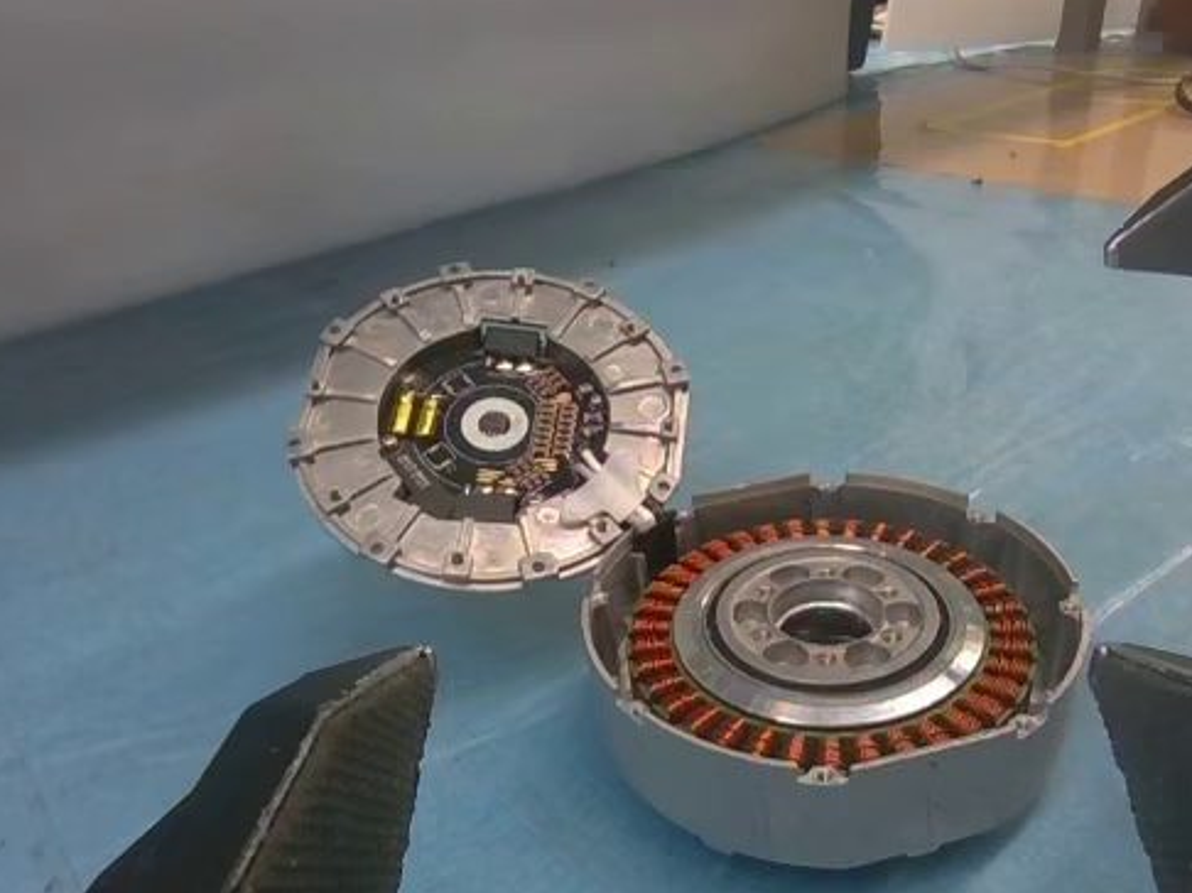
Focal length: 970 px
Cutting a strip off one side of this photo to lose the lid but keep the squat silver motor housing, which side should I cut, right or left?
Left

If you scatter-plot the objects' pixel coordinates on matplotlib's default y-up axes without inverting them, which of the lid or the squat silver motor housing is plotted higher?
The squat silver motor housing

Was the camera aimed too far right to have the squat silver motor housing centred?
No

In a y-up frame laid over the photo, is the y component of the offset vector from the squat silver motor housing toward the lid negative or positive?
Positive

